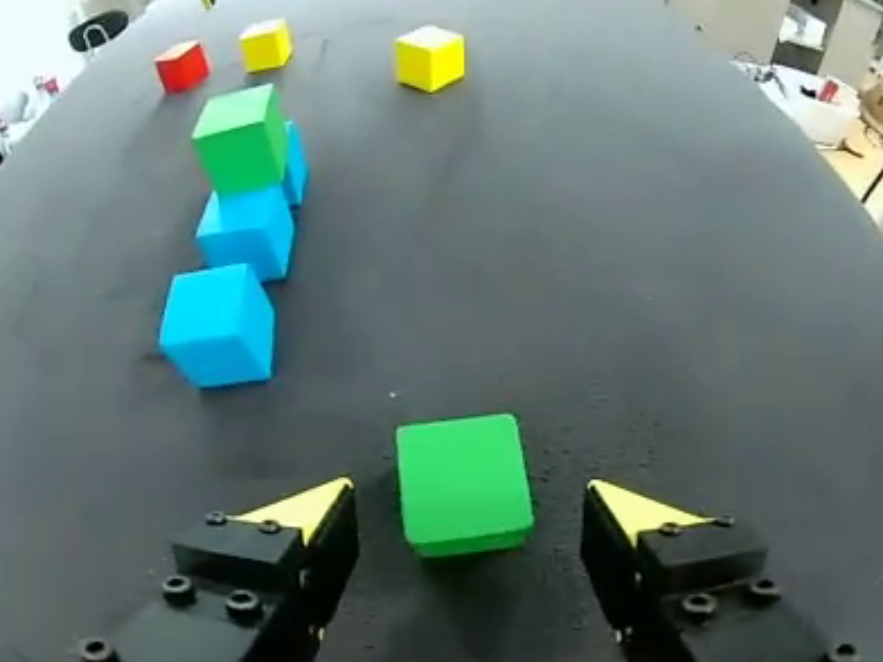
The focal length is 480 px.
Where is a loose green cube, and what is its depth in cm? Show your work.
Position in the image: (467, 480)
Opposite edges: (400, 494), (528, 479)
Size in the image = √((528 - 400)² + (494 - 479)²) = 129 px
Physical size ≈ 3.1 cm
Distance = focal length · physical size / size in the image = 480 · 3.1 / 129 = 11.5 cm
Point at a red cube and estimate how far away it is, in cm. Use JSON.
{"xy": [181, 64], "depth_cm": 28.1}
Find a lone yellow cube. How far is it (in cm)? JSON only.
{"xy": [429, 59], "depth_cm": 25.0}
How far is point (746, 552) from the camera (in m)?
0.06
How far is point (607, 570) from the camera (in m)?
0.09
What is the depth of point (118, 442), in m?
0.14
